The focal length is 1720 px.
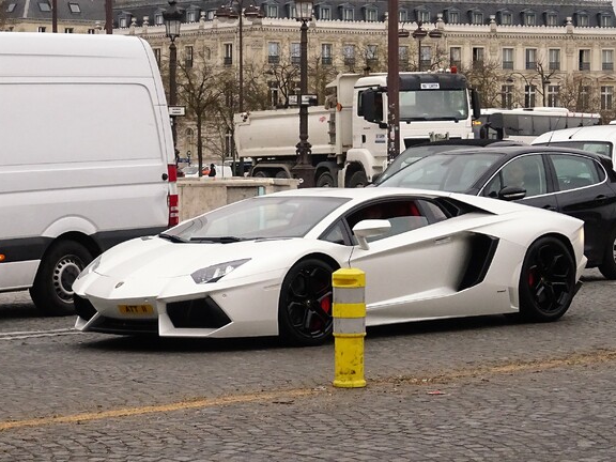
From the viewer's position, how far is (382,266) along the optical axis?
13.0 meters

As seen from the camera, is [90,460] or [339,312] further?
[339,312]

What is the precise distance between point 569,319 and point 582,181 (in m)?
4.10

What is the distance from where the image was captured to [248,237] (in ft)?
42.2

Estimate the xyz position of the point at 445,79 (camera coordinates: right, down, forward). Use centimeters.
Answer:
(313, -344, 3908)

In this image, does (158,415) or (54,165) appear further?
(54,165)

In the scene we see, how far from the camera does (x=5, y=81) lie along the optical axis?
15.1 meters

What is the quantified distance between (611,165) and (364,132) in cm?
2018

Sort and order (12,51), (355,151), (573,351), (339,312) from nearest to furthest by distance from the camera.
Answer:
(339,312) < (573,351) < (12,51) < (355,151)

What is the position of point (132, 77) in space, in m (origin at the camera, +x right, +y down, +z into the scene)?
(-1.65, -1.44, 16.13)

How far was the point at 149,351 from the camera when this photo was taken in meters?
12.3

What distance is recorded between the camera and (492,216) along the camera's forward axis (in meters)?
13.9

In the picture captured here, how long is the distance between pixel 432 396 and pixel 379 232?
211cm

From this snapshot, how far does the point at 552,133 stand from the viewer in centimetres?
2682

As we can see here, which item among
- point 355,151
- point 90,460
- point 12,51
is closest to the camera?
point 90,460

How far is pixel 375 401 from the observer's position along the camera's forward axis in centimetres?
969

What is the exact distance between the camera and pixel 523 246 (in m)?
13.8

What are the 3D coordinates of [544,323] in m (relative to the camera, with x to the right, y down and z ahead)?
(1.96, 0.76, 14.18)

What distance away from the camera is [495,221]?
45.3 feet

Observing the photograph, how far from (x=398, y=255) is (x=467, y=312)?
36.9 inches

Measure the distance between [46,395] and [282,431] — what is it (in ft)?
6.50

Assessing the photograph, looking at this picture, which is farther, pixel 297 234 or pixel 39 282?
pixel 39 282

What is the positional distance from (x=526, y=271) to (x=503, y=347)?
145 cm
